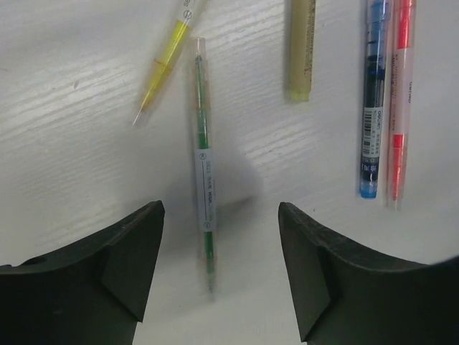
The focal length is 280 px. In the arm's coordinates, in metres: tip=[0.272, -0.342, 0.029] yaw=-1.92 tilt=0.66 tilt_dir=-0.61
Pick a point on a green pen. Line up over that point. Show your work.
Green pen: pixel (204, 167)
Spot straight below the gripper: (216, 199)
Gap right in the picture: about -0.006 m
Gap up in the picture: about 0.020 m
Picture right, in the arm's axes = (cos(yaw), sin(yaw)) = (cos(-1.92), sin(-1.92)) = (-0.342, -0.940)
Picture up, in the arm's axes = (-sin(yaw), cos(yaw)) = (0.940, -0.342)
Move = gap right * picture right + gap up * picture up = -0.006 * (-0.342, -0.940) + 0.020 * (0.940, -0.342) = (0.021, -0.001) m
Target = tip + move = (0.272, -0.342) + (0.021, -0.001) = (0.293, -0.343) m
Length of the move = sqrt(0.021^2 + (-0.001)^2) = 0.021 m
Lined up before moving (within 0.02 m)? 0.021 >= 0.02, so no
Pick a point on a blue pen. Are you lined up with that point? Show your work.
Blue pen: pixel (378, 19)
Spot straight below the gripper: (216, 199)
Gap right in the picture: about 0.086 m
Gap up in the picture: about 0.095 m
Picture right, in the arm's axes = (cos(yaw), sin(yaw)) = (cos(-1.92), sin(-1.92)) = (-0.342, -0.940)
Picture up, in the arm's axes = (-sin(yaw), cos(yaw)) = (0.940, -0.342)
Move = gap right * picture right + gap up * picture up = 0.086 * (-0.342, -0.940) + 0.095 * (0.940, -0.342) = (0.060, -0.113) m
Target = tip + move = (0.272, -0.342) + (0.060, -0.113) = (0.332, -0.455) m
Length of the move = sqrt(0.060^2 + (-0.113)^2) = 0.128 m
Lined up (within 0.02 m)? 0.128 >= 0.02, so no
